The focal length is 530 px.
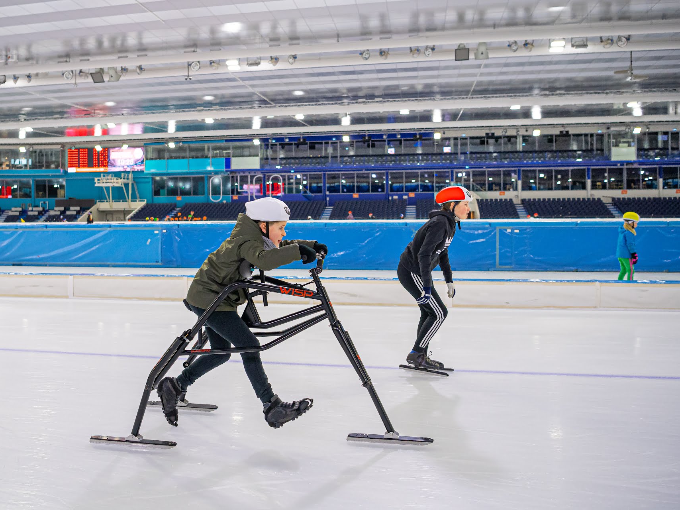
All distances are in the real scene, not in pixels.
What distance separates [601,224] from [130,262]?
1161 cm

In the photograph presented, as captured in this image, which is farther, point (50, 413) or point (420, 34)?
point (420, 34)

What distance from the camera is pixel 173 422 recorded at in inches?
129

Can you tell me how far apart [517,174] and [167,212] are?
23.7m

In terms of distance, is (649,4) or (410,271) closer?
(410,271)

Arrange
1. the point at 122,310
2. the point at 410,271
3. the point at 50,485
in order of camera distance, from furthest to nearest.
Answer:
1. the point at 122,310
2. the point at 410,271
3. the point at 50,485

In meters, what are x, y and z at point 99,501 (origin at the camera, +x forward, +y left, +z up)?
(2.46, 1.10, -1.12)

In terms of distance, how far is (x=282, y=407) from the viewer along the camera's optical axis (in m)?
3.04

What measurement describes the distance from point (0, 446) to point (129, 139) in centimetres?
3695

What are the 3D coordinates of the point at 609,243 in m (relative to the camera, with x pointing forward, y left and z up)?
(12.40, -6.39, 0.27)

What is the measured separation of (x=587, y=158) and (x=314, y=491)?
1389 inches

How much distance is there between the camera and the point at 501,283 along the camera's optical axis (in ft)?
27.8

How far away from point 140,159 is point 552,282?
111 ft

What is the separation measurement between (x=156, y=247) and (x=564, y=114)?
22.7 m

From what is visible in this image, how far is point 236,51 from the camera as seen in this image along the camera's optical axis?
46.0 ft

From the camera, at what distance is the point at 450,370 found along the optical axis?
4745 mm

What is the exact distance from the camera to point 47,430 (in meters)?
3.38

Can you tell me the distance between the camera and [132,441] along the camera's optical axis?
3124 mm

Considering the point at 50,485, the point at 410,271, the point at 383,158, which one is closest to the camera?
the point at 50,485

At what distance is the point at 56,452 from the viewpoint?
3.03 m

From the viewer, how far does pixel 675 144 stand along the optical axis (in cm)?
3268

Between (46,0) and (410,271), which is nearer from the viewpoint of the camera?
(410,271)

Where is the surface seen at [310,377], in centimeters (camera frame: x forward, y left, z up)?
(456, 25, -105)
